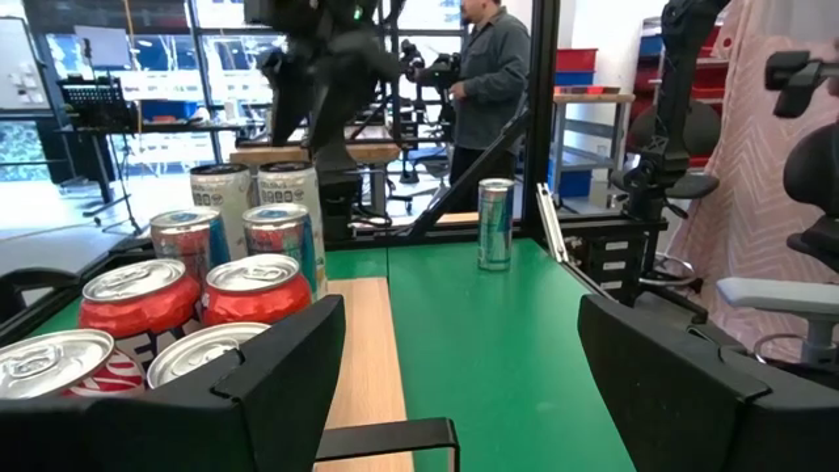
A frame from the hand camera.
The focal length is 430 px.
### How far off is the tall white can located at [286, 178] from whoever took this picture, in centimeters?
40.9

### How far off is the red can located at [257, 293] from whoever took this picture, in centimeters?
25.1

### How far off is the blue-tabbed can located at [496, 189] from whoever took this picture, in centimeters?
65.1

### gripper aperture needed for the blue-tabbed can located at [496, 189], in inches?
2.0

